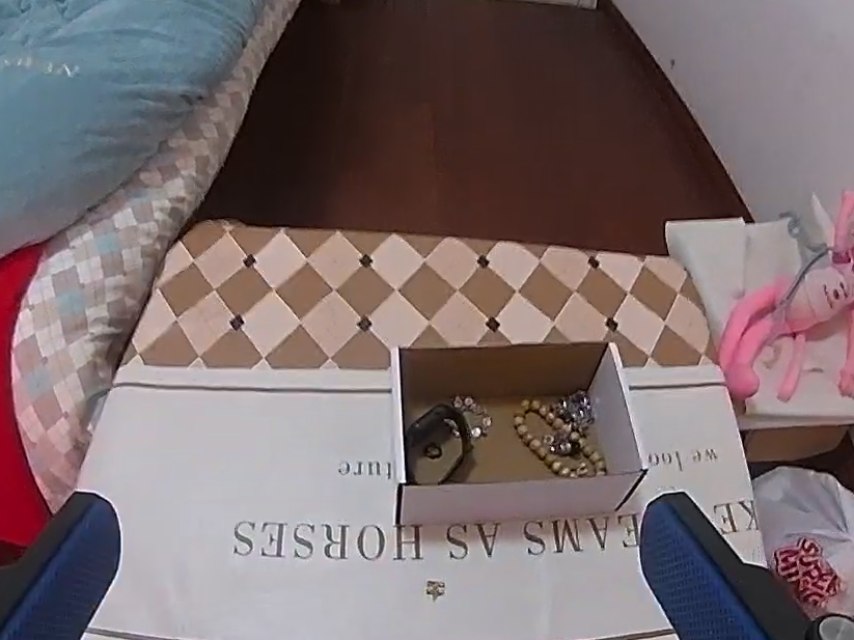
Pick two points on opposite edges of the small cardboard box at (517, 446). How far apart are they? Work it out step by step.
Real size ≈ 14.0 cm
Edge pixels: (514, 344), (520, 521)
Size in pixels = √((520 − 514)² + (521 − 344)²) = 177 px
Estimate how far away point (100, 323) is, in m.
0.603
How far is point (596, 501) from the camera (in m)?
0.447
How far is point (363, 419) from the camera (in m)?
0.531
